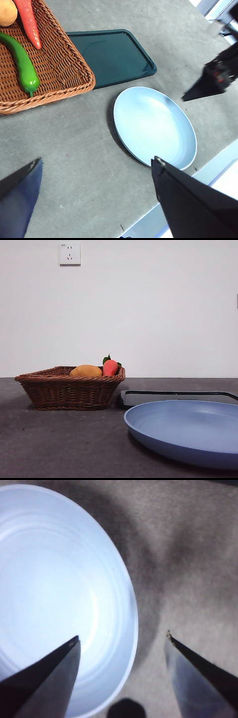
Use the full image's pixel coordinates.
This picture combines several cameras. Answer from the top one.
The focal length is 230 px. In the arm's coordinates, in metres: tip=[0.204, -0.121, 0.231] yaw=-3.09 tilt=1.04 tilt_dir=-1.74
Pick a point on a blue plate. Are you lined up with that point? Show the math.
Blue plate: at (154, 125)
Going straight down, the gripper lands at: (37, 234)
Gap right in the picture ≈ 0.215 m
Gap up in the picture ≈ 0.226 m
Picture right, in the arm's axes = (cos(yaw), sin(yaw)) = (cos(-3.09), sin(-3.09)) = (-0.999, -0.052)
Picture up, in the arm's axes = (-sin(yaw), cos(yaw)) = (0.052, -0.999)
Move = gap right × picture right + gap up × picture up = 0.215 × (-0.999, -0.052) + 0.226 × (0.052, -0.999) = (-0.203, -0.237) m
Goal = tip + move = (0.204, -0.121) + (-0.203, -0.237) = (0.001, -0.358) m
Length of the move = √((-0.203)² + (-0.237)²) = 0.312 m
Lined up (within 0.02 m)? 0.312 ≥ 0.02, so no
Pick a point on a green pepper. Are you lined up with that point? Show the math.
Green pepper: at (19, 58)
Going straight down, the gripper lands at: (37, 234)
Gap right in the picture ≈ -0.081 m
Gap up in the picture ≈ 0.261 m
Picture right, in the arm's axes = (cos(yaw), sin(yaw)) = (cos(-3.09), sin(-3.09)) = (-0.999, -0.052)
Picture up, in the arm's axes = (-sin(yaw), cos(yaw)) = (0.052, -0.999)
Move = gap right × picture right + gap up × picture up = -0.081 × (-0.999, -0.052) + 0.261 × (0.052, -0.999) = (0.094, -0.257) m
Goal = tip + move = (0.204, -0.121) + (0.094, -0.257) = (0.298, -0.378) m
Length of the move = √(0.094² + (-0.257)²) = 0.274 m
Lined up (within 0.02 m)? 0.274 ≥ 0.02, so no
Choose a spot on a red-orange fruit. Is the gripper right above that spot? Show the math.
Red-orange fruit: at (30, 21)
Going straight down, the gripper lands at: (37, 234)
Gap right in the picture ≈ -0.082 m
Gap up in the picture ≈ 0.357 m
Picture right, in the arm's axes = (cos(yaw), sin(yaw)) = (cos(-3.09), sin(-3.09)) = (-0.999, -0.052)
Picture up, in the arm's axes = (-sin(yaw), cos(yaw)) = (0.052, -0.999)
Move = gap right × picture right + gap up × picture up = -0.082 × (-0.999, -0.052) + 0.357 × (0.052, -0.999) = (0.100, -0.352) m
Goal = tip + move = (0.204, -0.121) + (0.100, -0.352) = (0.304, -0.473) m
Length of the move = √(0.100² + (-0.352)²) = 0.366 m
Lined up (within 0.02 m)? 0.366 ≥ 0.02, so no
